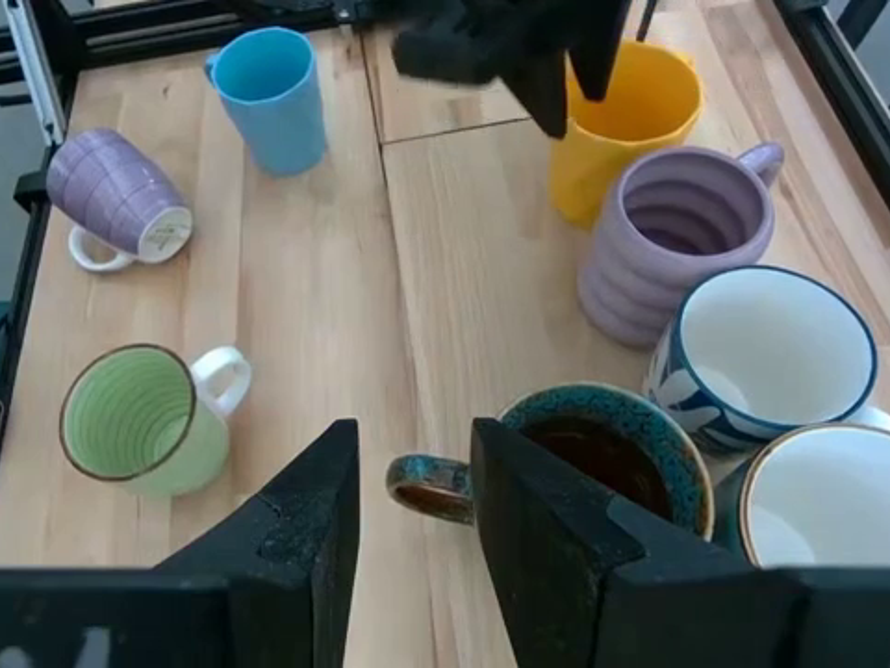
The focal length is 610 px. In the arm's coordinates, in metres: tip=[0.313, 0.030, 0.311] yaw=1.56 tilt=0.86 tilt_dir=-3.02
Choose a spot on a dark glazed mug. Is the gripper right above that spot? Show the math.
Dark glazed mug: pixel (601, 455)
Spot straight below the gripper: (450, 602)
Error right in the image ≈ 0.081 m
Error up in the image ≈ 0.057 m
Image right, in the arm's axes = (cos(yaw), sin(yaw)) = (cos(1.56), sin(1.56)) = (0.011, 1.000)
Image up, in the arm's axes = (-sin(yaw), cos(yaw)) = (-1.000, 0.011)
Move = error right · image right + error up · image up = 0.081 · (0.011, 1.000) + 0.057 · (-1.000, 0.011) = (-0.056, 0.082) m
Goal = tip + move = (0.313, 0.030) + (-0.056, 0.082) = (0.257, 0.112) m
Distance to move = √((-0.056)² + 0.082²) = 0.099 m
Lined up (within 0.02 m)? 0.099 ≥ 0.02, so no
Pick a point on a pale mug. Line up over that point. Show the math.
Pale mug: pixel (851, 520)
Spot straight below the gripper: (450, 602)
Error right in the image ≈ 0.168 m
Error up in the image ≈ 0.017 m
Image right, in the arm's axes = (cos(yaw), sin(yaw)) = (cos(1.56), sin(1.56)) = (0.011, 1.000)
Image up, in the arm's axes = (-sin(yaw), cos(yaw)) = (-1.000, 0.011)
Move = error right · image right + error up · image up = 0.168 · (0.011, 1.000) + 0.017 · (-1.000, 0.011) = (-0.015, 0.168) m
Goal = tip + move = (0.313, 0.030) + (-0.015, 0.168) = (0.298, 0.198) m
Distance to move = √((-0.015)² + 0.168²) = 0.169 m
Lined up before the move (within 0.02 m)? 0.169 ≥ 0.02, so no
